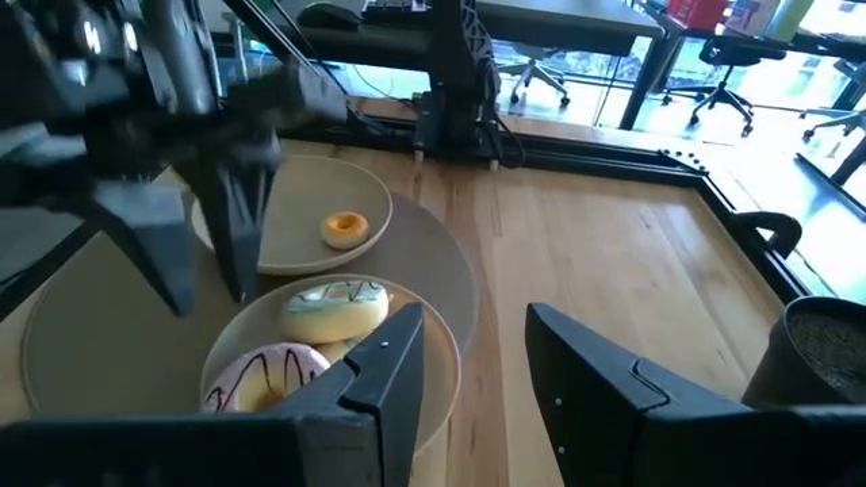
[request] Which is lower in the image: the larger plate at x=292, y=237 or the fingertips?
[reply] The fingertips.
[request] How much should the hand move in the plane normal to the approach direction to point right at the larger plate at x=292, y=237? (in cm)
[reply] Left: 16.4 centimetres, then down: 9.7 centimetres.
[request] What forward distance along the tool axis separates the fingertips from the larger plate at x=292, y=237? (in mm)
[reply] About 339 millimetres.
